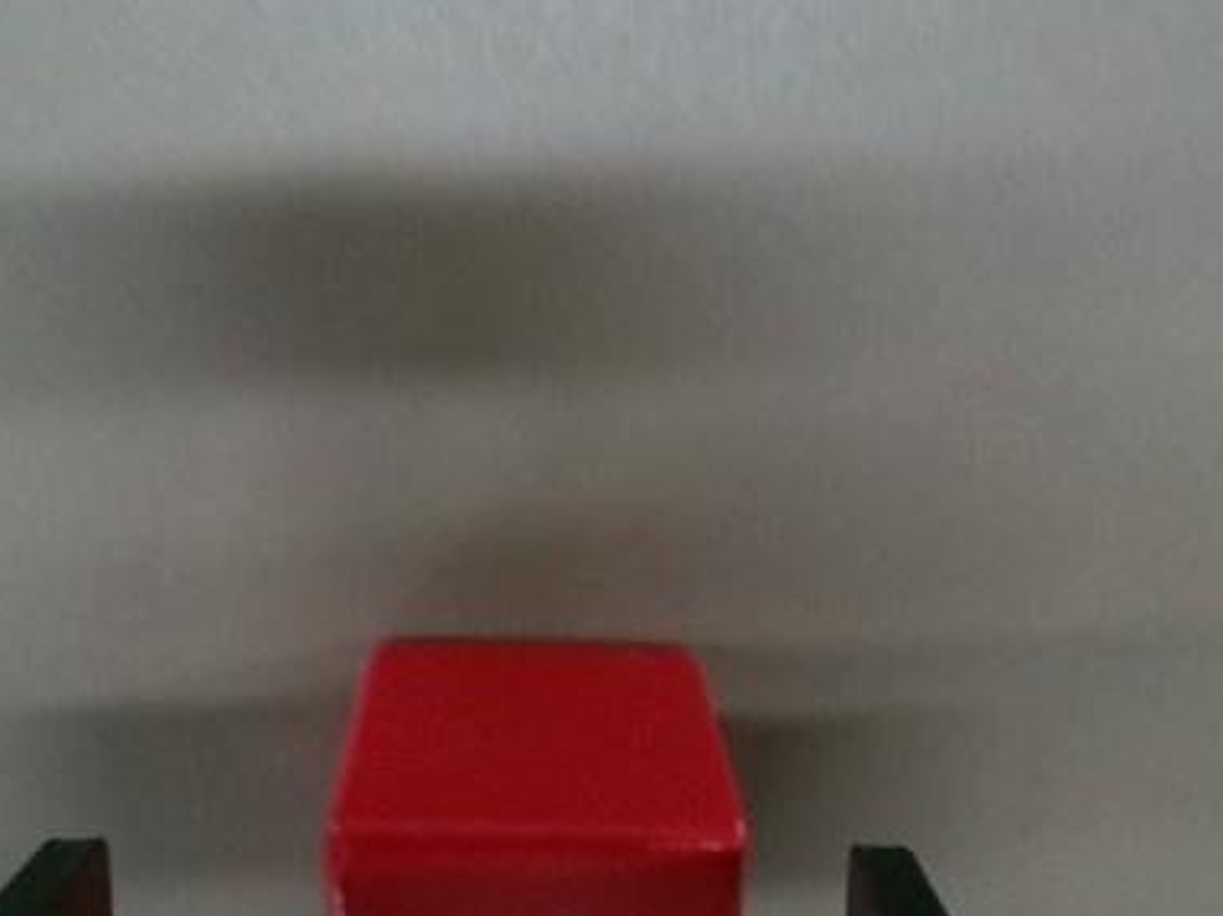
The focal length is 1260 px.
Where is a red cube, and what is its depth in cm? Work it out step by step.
Location: (534, 814)
Edges: (330, 901), (737, 901)
Size in the image = 737 − 330 = 407 px
Actual size ≈ 4.5 cm
Distance = focal length × actual size / size in the image = 1260 × 4.5 / 407 = 13.9 cm
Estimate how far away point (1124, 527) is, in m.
0.182
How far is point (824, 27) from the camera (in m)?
0.162
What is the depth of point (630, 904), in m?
0.138
